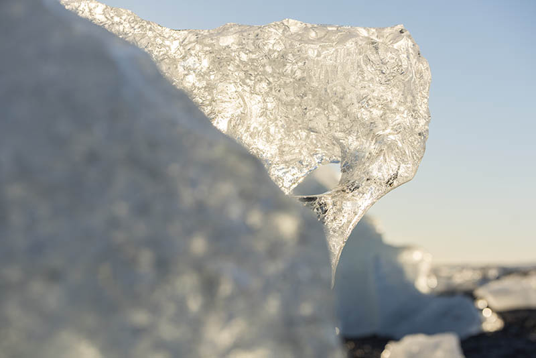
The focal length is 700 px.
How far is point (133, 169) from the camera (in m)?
1.47
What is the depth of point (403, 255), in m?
3.89
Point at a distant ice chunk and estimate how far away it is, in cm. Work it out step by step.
Location: (394, 291)
Opposite edges: (340, 263), (476, 332)
Apparent span = √((476 - 340)² + (332 - 263)²) = 153 px
Actual span ≈ 80.0 cm
Depth = focal length × actual span / apparent span = 700 × 80.0 / 153 = 366.0 cm
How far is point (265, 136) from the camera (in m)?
1.87
